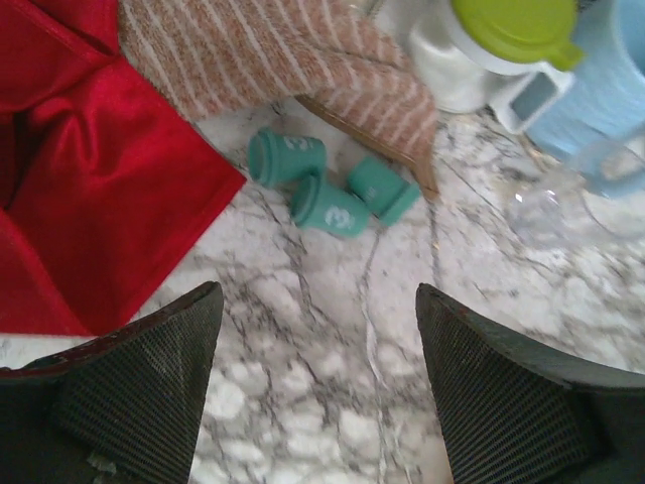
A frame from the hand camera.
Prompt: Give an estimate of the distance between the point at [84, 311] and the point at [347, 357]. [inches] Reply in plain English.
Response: I get 6.1 inches.

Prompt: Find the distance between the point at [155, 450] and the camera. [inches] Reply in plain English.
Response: Roughly 3.6 inches from the viewpoint.

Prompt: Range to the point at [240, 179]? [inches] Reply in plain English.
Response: Depth: 10.0 inches.

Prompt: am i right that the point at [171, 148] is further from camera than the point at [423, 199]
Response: no

